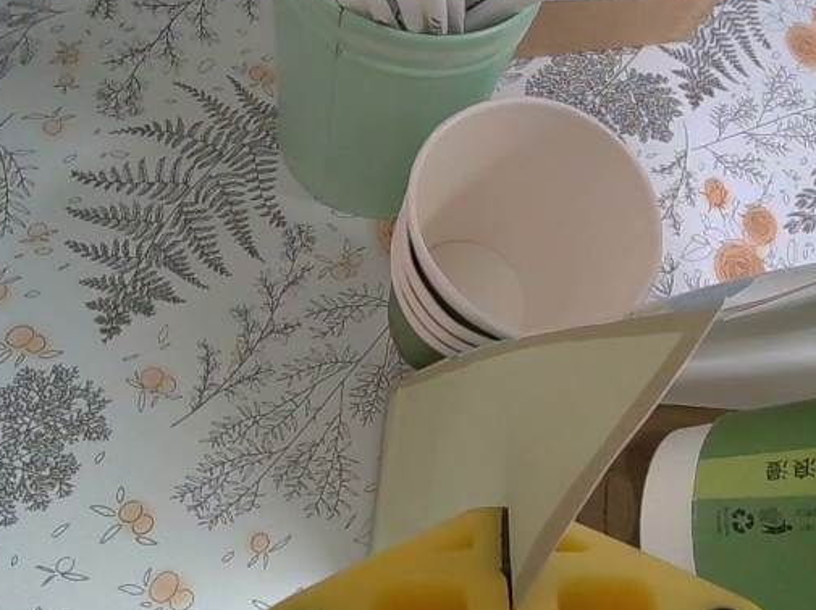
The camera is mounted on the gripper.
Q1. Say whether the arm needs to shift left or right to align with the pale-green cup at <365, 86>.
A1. Left.

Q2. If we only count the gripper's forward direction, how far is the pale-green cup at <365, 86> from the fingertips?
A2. 18.2 centimetres.

